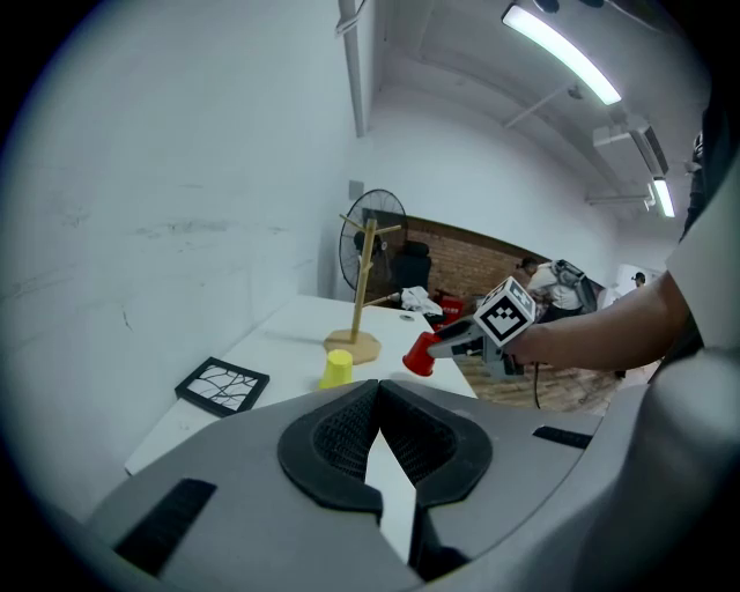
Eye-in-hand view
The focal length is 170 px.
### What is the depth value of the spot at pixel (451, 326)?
36 centimeters

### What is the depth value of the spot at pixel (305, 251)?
82 centimeters

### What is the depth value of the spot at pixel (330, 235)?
125 centimeters

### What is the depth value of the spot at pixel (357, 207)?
103 centimeters

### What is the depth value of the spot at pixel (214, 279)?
29 centimeters

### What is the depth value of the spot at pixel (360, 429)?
8 centimeters

